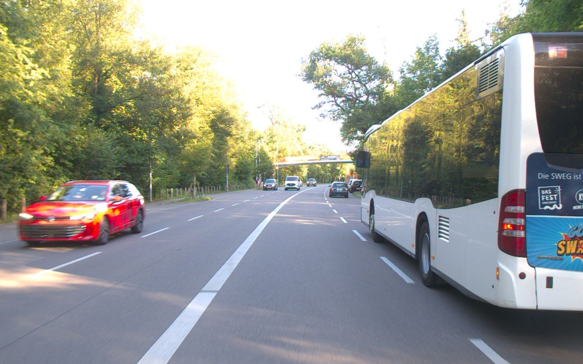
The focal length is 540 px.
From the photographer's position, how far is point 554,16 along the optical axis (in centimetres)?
423

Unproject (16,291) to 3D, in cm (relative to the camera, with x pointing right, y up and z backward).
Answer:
(-376, -143, -752)

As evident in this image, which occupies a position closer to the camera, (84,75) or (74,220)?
(74,220)

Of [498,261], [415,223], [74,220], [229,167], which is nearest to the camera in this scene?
[498,261]

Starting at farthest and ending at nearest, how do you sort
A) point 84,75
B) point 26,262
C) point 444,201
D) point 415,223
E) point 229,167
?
point 229,167, point 84,75, point 26,262, point 415,223, point 444,201

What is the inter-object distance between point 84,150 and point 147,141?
7865 mm

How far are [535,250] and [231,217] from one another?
59.4 feet

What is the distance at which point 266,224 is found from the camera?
18538 millimetres

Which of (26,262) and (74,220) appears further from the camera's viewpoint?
(74,220)

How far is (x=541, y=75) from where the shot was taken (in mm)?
4341

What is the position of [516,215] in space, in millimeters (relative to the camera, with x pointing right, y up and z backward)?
(1990, -284, -4754)

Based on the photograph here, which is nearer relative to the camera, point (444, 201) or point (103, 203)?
point (444, 201)

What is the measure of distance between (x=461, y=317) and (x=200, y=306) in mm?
3118

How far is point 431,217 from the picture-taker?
25.8 ft

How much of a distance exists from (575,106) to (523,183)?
0.69 metres

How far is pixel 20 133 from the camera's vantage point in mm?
22547

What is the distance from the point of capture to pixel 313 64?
2243 inches

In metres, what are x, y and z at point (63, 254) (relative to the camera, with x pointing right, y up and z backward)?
(-4.70, -1.43, -11.32)

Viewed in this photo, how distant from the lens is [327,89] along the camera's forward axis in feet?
182

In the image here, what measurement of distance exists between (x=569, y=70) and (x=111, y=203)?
11.8 metres

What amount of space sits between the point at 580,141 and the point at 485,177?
1.47 metres

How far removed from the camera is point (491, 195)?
514cm

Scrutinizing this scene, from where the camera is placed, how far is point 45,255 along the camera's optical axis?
11273mm
